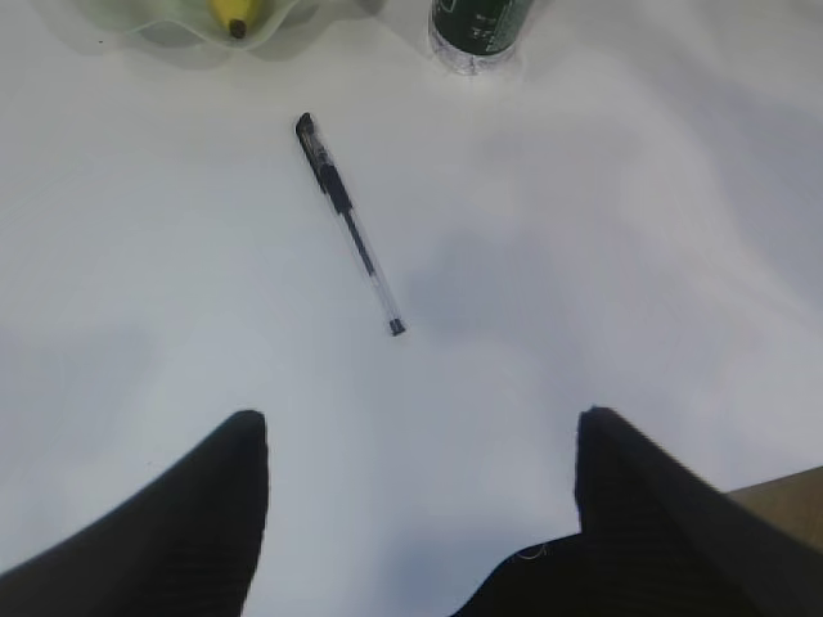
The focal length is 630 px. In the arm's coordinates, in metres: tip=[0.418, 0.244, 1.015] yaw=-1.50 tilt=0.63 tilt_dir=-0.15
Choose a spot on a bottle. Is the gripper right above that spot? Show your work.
Bottle: pixel (472, 32)
Spot straight below the gripper: (346, 448)
Gap right in the image ≈ 0.064 m
Gap up in the image ≈ 0.244 m
Image right, in the arm's axes = (cos(yaw), sin(yaw)) = (cos(-1.50), sin(-1.50)) = (0.071, -0.997)
Image up, in the arm's axes = (-sin(yaw), cos(yaw)) = (0.997, 0.071)
Move = gap right * image right + gap up * image up = 0.064 * (0.071, -0.997) + 0.244 * (0.997, 0.071) = (0.248, -0.046) m
Goal = tip + move = (0.418, 0.244) + (0.248, -0.046) = (0.666, 0.198) m
Distance to move = sqrt(0.248^2 + (-0.046)^2) = 0.252 m
Lined up (within 0.02 m)? 0.252 >= 0.02, so no
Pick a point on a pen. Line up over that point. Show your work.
Pen: pixel (318, 157)
Spot straight below the gripper: (346, 448)
Gap right in the image ≈ -0.024 m
Gap up in the image ≈ 0.174 m
Image right, in the arm's axes = (cos(yaw), sin(yaw)) = (cos(-1.50), sin(-1.50)) = (0.071, -0.997)
Image up, in the arm's axes = (-sin(yaw), cos(yaw)) = (0.997, 0.071)
Move = gap right * image right + gap up * image up = -0.024 * (0.071, -0.997) + 0.174 * (0.997, 0.071) = (0.172, 0.036) m
Goal = tip + move = (0.418, 0.244) + (0.172, 0.036) = (0.590, 0.280) m
Distance to move = sqrt(0.172^2 + 0.036^2) = 0.176 m
Lined up already (within 0.02 m)? 0.176 >= 0.02, so no
